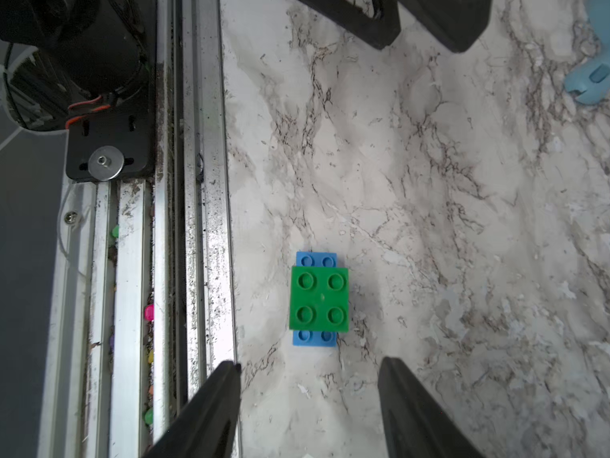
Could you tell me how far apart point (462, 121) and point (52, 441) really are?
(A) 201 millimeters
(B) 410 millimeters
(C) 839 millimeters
B
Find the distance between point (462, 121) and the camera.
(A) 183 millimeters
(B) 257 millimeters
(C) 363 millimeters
B
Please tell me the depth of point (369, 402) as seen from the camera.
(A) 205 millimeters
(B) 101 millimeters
A
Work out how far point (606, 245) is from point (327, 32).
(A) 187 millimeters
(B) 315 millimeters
B
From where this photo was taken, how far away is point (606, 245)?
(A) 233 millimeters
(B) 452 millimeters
A
